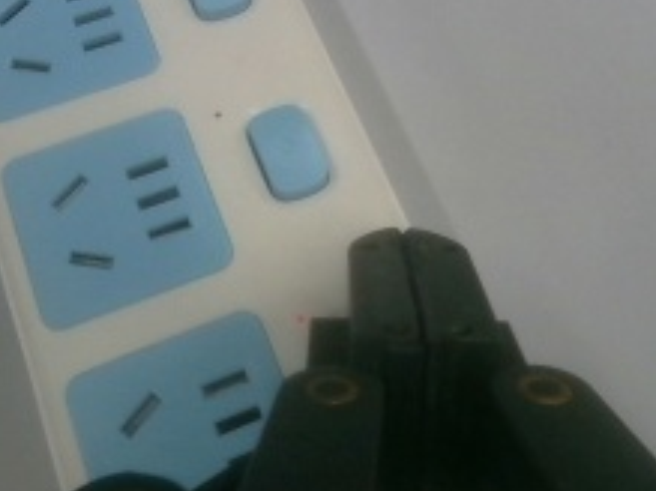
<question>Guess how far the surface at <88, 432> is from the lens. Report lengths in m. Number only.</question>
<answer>0.106</answer>
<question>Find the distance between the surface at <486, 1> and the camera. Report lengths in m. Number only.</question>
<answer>0.169</answer>
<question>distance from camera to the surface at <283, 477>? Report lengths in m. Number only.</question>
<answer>0.058</answer>
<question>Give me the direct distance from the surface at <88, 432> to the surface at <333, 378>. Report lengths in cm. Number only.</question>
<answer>5.4</answer>
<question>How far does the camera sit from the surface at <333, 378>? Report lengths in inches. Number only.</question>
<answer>2.9</answer>
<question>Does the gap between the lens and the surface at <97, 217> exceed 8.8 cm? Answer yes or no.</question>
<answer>Yes.</answer>
